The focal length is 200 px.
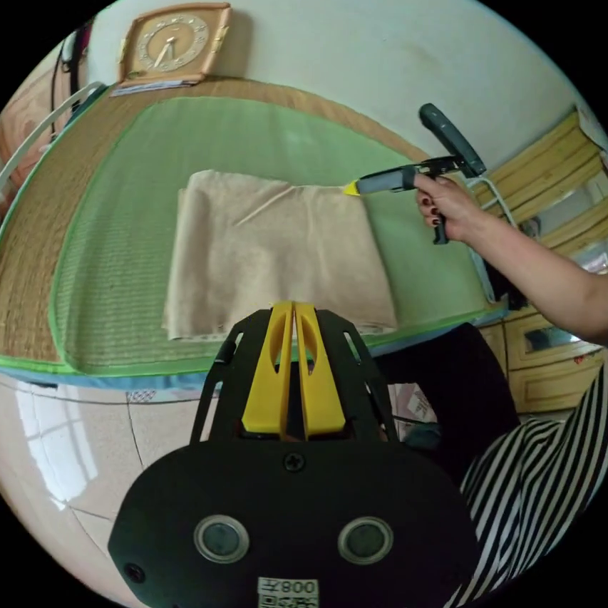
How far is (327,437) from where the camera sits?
0.196 ft

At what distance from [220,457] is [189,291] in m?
0.249

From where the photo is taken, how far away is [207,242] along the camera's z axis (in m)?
0.282

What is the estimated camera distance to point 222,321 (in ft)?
0.866

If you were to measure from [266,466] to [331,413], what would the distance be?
0.030 metres

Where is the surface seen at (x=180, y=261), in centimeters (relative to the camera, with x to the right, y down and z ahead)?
(-17.3, -6.2, 24.7)

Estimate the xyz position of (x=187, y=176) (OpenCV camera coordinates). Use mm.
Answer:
(-239, -270, 328)

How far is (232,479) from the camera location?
0.039 metres

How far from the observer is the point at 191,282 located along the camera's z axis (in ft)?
0.822

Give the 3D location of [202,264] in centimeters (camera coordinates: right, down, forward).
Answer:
(-14.8, -5.9, 26.9)

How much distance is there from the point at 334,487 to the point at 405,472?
0.070ft

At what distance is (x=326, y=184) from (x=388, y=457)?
56.4cm

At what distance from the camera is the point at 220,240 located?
0.294 meters

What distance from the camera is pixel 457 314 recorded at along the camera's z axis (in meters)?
0.551

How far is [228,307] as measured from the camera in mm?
272

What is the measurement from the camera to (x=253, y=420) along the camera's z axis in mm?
60
